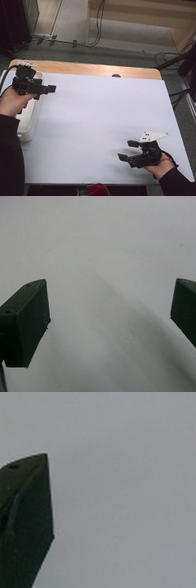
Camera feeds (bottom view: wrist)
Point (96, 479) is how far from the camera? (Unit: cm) 26.8 cm
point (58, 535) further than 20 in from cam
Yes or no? No
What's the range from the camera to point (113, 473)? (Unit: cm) 27.1 cm
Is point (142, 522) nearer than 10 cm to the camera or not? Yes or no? No
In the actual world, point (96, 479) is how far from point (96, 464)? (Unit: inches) 0.5 in
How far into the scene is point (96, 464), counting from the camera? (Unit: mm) 273 mm
